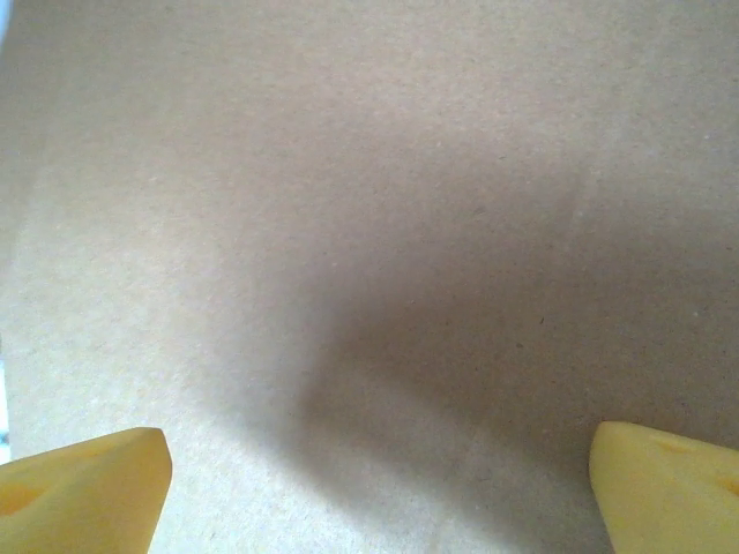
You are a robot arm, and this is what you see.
Input: Of pixel 473,20 and pixel 233,238, which lies nearer to the camera?
Output: pixel 473,20
Input: what is distance between pixel 473,20 and pixel 425,382
I need it in millimeters.
Output: 88 millimetres
Input: For this image, determine the depth of the paper box at 370,173. I need it in millimeters.
Output: 117 millimetres
Input: Which is nearer in depth, pixel 221,371 or pixel 684,366?
Output: pixel 684,366
Input: how far away is the paper box at 370,173 from pixel 28,268
I need it in millimeters.
Output: 129 millimetres
Input: Out of pixel 28,268 and pixel 425,382, which one is the farther away?
Output: pixel 28,268
Input: What's the distance to pixel 83,94 from the camera position in millimeters?
Output: 153 millimetres
